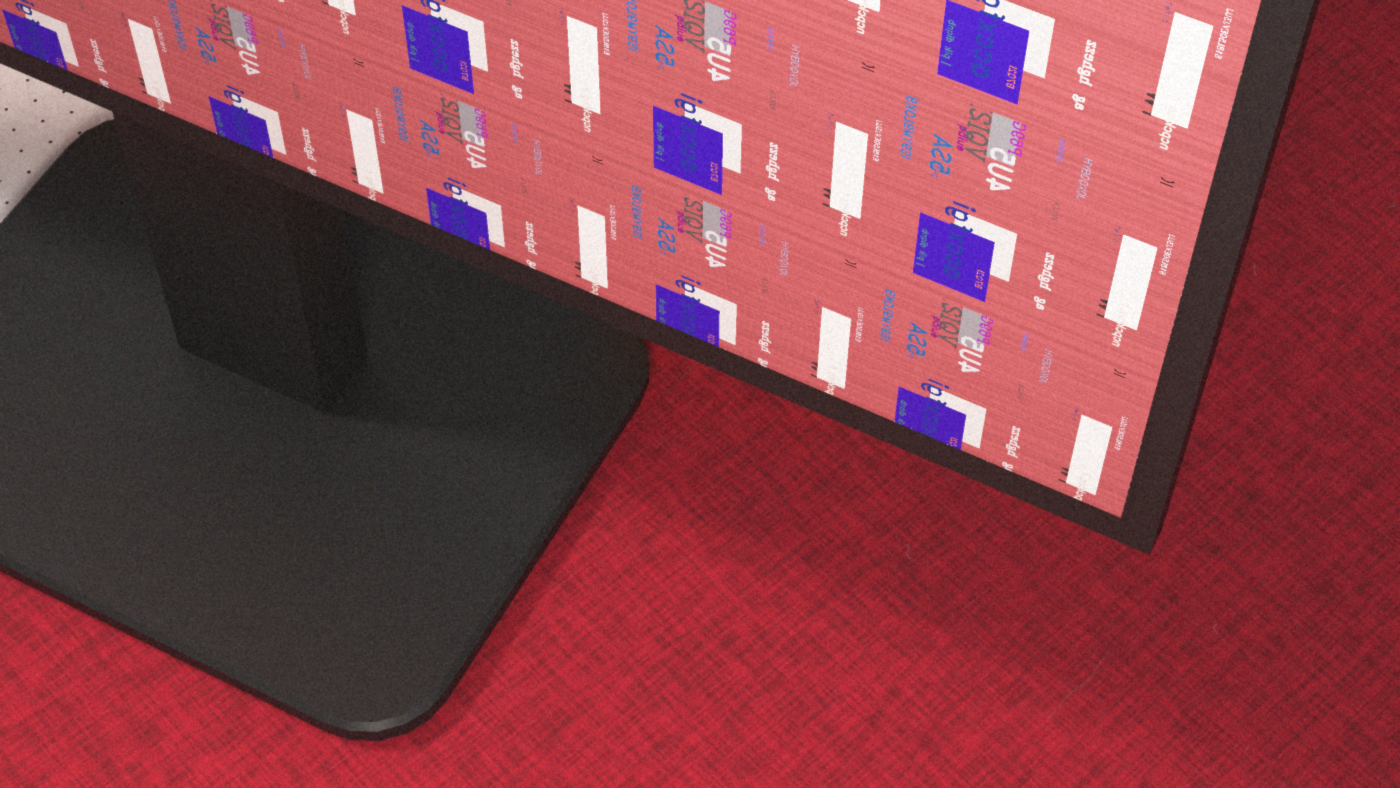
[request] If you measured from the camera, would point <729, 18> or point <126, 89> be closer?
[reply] point <729, 18>
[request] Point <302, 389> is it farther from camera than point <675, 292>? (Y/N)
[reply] Y
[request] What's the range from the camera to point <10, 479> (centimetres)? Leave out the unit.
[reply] 76.4
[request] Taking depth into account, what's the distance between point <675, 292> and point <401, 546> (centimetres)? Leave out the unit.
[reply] 17.7
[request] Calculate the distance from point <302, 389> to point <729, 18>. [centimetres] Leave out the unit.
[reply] 29.1
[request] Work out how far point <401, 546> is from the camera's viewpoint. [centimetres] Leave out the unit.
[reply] 75.1
